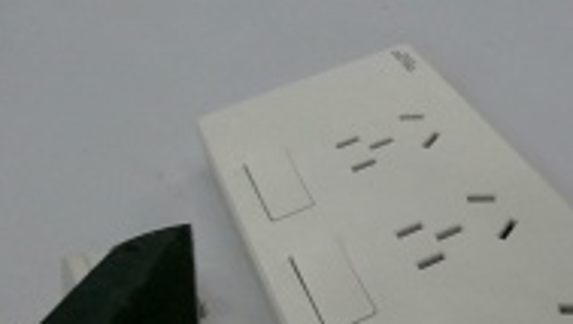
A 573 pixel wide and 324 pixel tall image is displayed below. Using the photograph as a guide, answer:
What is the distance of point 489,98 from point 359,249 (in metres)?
0.109

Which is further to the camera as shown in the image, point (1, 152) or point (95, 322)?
point (1, 152)

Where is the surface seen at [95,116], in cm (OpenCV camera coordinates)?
(-8.1, -1.9, 29.8)

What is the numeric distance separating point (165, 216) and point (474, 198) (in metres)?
0.113

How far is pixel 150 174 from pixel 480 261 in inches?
5.56

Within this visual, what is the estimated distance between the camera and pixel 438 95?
0.729 ft

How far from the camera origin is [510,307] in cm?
15.4

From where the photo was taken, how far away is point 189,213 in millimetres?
239

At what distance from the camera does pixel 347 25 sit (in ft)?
1.031

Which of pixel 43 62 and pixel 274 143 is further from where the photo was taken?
pixel 43 62

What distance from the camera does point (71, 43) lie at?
351mm

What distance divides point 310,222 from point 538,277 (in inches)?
2.57

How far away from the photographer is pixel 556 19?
28.6cm

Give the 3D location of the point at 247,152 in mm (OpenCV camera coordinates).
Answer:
(-12, -3, 220)

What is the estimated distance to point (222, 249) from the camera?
0.733 ft

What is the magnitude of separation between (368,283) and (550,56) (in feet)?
0.501

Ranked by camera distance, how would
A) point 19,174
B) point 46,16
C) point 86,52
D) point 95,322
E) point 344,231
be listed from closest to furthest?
point 95,322 → point 344,231 → point 19,174 → point 86,52 → point 46,16

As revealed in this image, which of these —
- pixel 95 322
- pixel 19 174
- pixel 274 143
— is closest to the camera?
pixel 95 322

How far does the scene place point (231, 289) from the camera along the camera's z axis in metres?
0.210

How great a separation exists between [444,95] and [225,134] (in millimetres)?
75

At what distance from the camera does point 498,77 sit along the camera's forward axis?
0.264 metres

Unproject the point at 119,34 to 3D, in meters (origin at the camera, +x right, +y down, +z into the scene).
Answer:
(-0.082, -0.063, 0.349)
